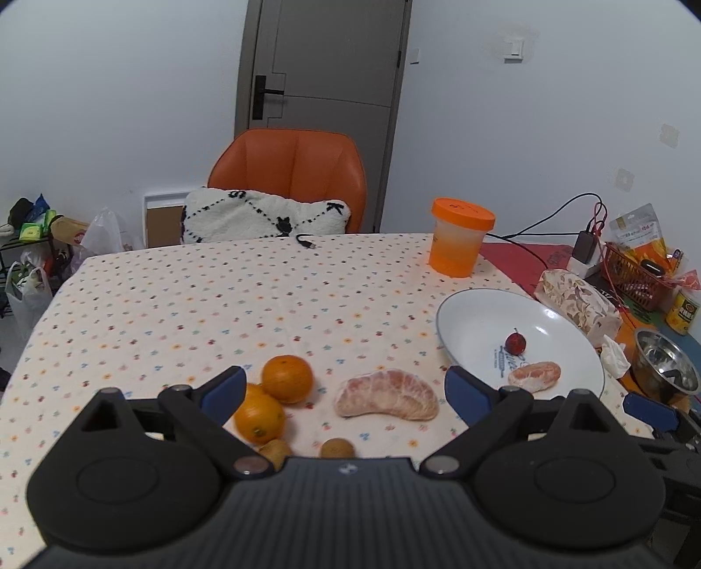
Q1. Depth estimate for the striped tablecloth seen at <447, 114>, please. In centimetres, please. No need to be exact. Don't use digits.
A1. Not in the image

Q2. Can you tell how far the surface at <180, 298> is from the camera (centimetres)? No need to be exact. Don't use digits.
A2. Thirty-six centimetres

